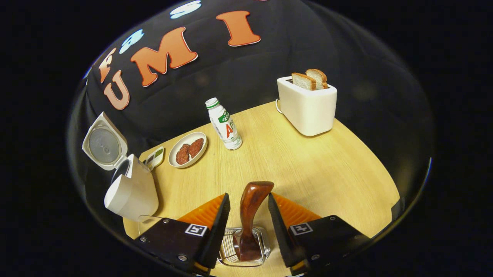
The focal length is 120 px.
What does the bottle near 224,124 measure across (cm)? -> around 5.9 centimeters
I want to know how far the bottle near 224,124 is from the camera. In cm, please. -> around 34.5 centimeters
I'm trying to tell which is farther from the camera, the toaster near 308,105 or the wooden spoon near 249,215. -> the toaster
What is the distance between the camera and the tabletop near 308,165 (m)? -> around 0.282 meters
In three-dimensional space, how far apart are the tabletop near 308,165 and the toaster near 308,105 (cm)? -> around 16.9 centimeters
